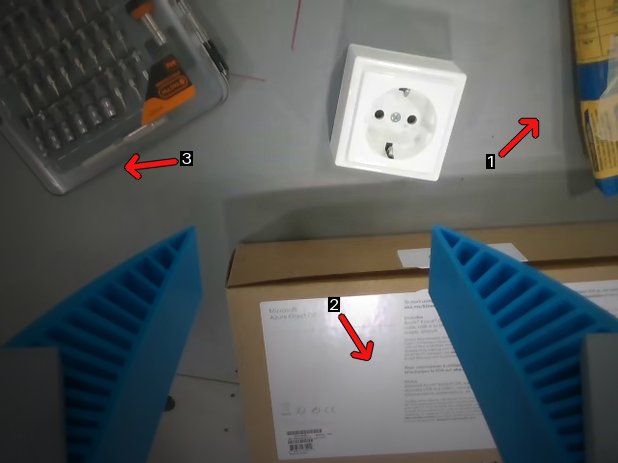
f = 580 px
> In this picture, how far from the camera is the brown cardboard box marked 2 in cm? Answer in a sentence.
Its depth is about 36.8 centimetres.
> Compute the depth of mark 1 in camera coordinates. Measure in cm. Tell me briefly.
Around 36.9 centimetres.
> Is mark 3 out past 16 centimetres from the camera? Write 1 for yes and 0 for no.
1
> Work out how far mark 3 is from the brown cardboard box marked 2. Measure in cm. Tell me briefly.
Estimated: 19.7 centimetres.
